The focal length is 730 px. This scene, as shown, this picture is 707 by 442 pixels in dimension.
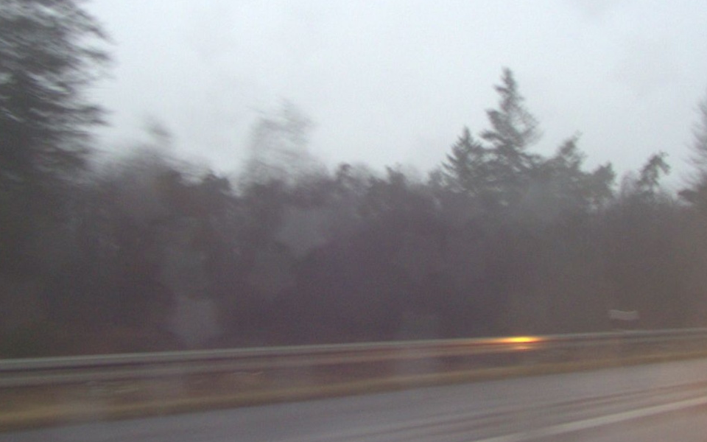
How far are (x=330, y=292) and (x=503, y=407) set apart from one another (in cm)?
2656

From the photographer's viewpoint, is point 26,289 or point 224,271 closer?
point 224,271

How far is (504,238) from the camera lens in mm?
33978

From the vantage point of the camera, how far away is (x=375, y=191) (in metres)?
62.0

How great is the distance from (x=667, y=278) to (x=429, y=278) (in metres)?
39.9

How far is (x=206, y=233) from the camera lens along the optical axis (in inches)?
1814

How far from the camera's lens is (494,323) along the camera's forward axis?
33644 millimetres

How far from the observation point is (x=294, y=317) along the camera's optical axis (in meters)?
31.5

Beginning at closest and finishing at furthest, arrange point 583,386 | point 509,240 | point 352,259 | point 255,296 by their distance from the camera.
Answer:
point 583,386 → point 255,296 → point 352,259 → point 509,240

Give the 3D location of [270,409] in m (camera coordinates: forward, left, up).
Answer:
(9.70, 1.13, -2.45)

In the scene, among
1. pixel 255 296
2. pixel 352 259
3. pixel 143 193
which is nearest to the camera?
pixel 255 296

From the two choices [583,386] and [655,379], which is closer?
[583,386]

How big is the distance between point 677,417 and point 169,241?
1521 inches

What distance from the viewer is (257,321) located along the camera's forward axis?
92.6 ft

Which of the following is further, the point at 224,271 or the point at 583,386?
the point at 224,271

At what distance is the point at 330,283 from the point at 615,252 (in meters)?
36.9

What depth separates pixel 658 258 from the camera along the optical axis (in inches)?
2531

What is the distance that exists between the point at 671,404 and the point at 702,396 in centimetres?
121

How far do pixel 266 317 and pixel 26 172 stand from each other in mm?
28193

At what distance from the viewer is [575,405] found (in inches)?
407

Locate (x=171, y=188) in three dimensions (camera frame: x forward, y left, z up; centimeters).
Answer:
(4491, 1125, 192)

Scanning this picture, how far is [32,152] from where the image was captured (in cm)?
4922

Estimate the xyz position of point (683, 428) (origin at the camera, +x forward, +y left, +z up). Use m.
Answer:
(8.60, -3.88, -2.36)
